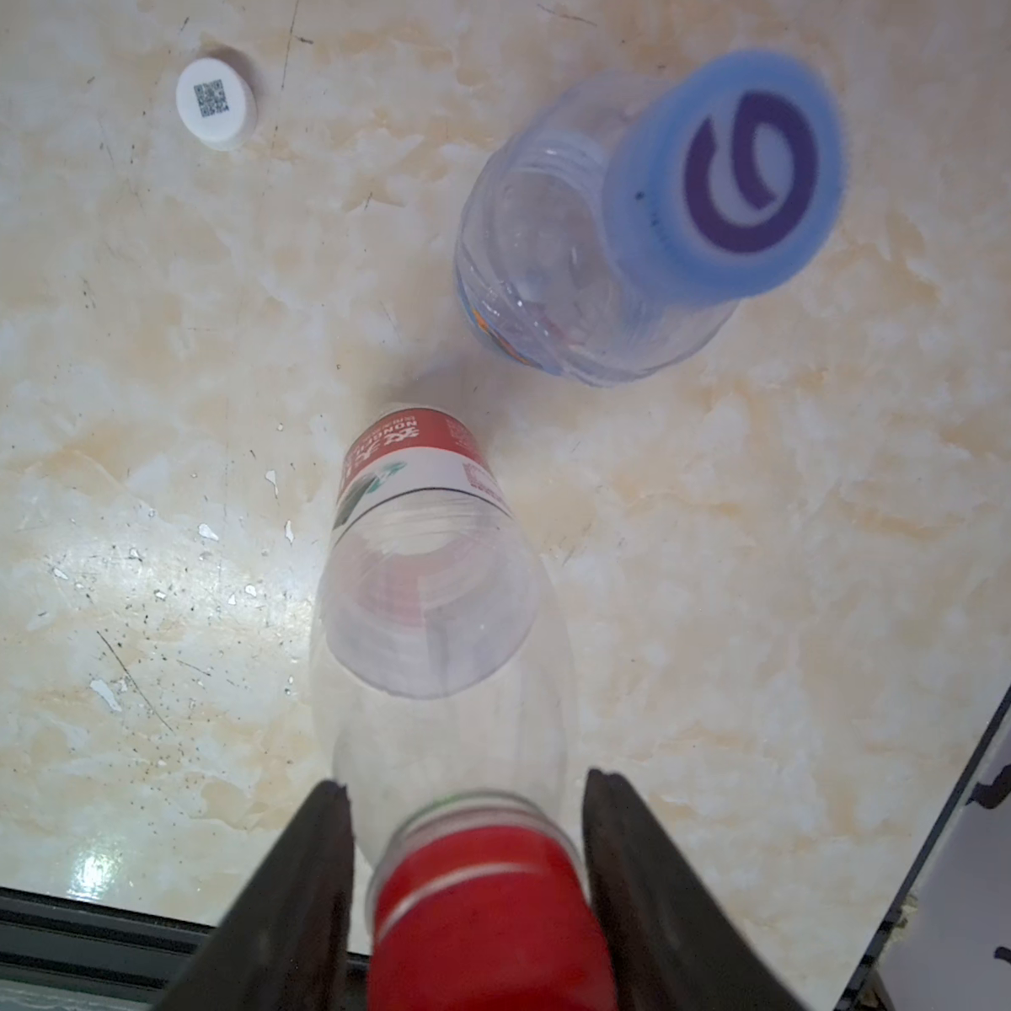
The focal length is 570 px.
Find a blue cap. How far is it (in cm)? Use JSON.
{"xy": [725, 177], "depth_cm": 8.2}
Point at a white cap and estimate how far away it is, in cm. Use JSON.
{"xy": [214, 93], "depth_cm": 23.4}
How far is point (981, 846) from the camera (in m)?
0.403
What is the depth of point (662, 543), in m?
0.303
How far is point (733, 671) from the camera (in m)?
0.323
